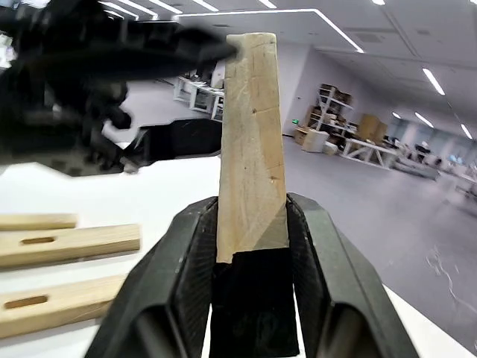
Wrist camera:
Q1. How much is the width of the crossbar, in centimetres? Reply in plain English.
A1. I'd put it at 2.8 cm.

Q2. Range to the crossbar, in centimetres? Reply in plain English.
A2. Looks like 10.4 cm.

